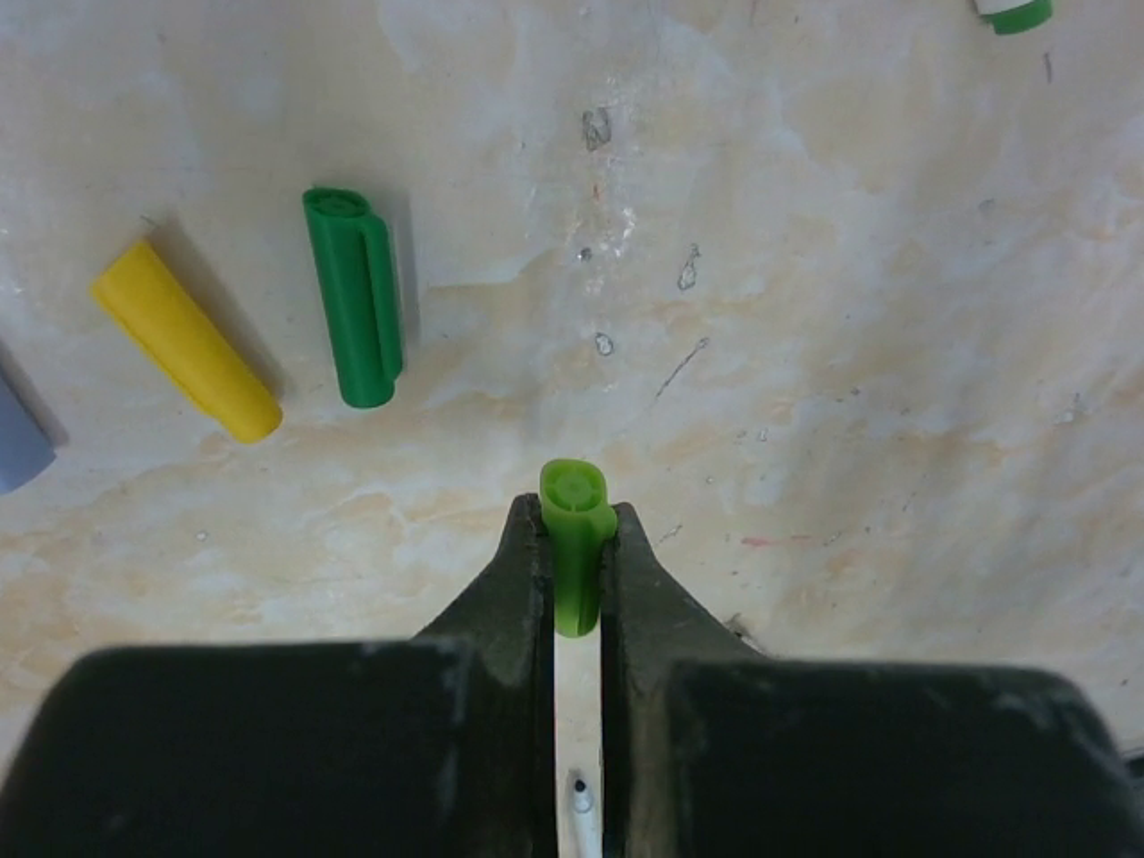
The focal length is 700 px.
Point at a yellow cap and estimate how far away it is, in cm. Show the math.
Position in the image: (136, 290)
Edge pixels: (115, 262), (258, 438)
Span in pixels = sqrt((258 - 115)^2 + (438 - 262)^2) = 227 px
True span ≈ 4.0 cm
Depth = focal length * true span / span in pixels = 700 * 4.0 / 227 = 12.3 cm
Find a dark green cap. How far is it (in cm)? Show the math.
Position in the image: (347, 233)
Edge pixels: (340, 190), (382, 402)
Span in pixels = sqrt((382 - 340)^2 + (402 - 190)^2) = 216 px
True span ≈ 4.1 cm
Depth = focal length * true span / span in pixels = 700 * 4.1 / 216 = 13.3 cm
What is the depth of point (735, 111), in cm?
14.0
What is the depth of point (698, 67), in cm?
13.3
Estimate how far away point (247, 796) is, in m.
0.031
